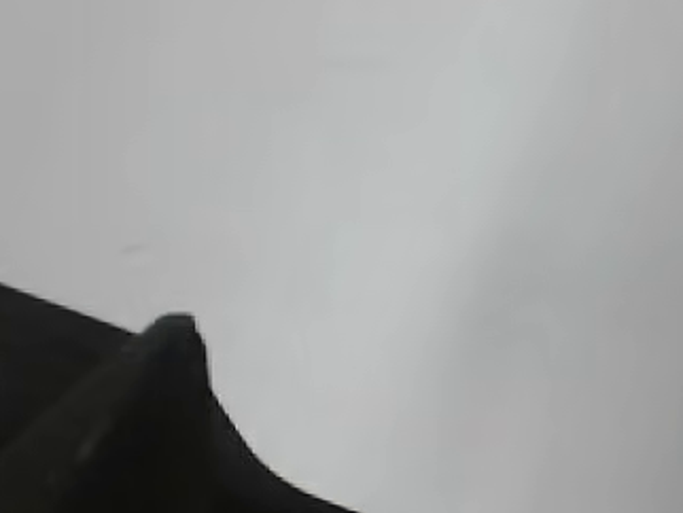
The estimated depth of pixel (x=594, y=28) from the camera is 13.1 inches.
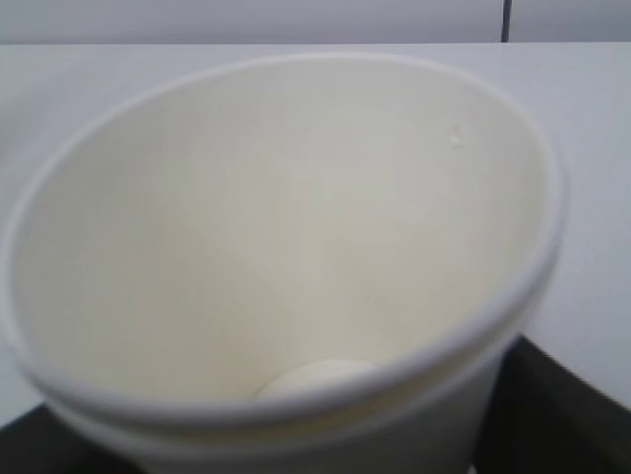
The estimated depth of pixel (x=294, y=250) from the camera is 5.1 inches.
